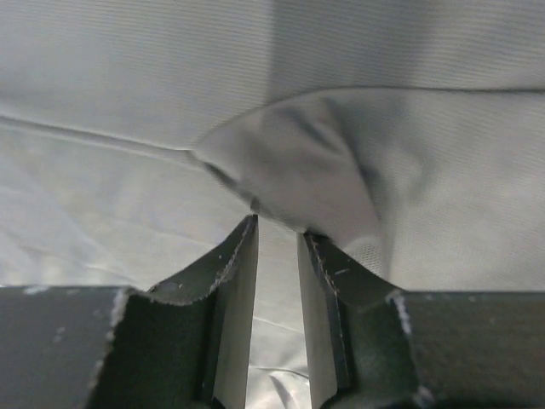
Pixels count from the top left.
Find the depth of the spot at (426, 81).
1. 5 cm 2. 11 cm 3. 23 cm 4. 3 cm
2. 11 cm
Find the depth of the spot at (212, 216).
1. 18 cm 2. 33 cm 3. 10 cm
1. 18 cm
Find the depth of the spot at (320, 155).
1. 8 cm 2. 26 cm 3. 14 cm
3. 14 cm
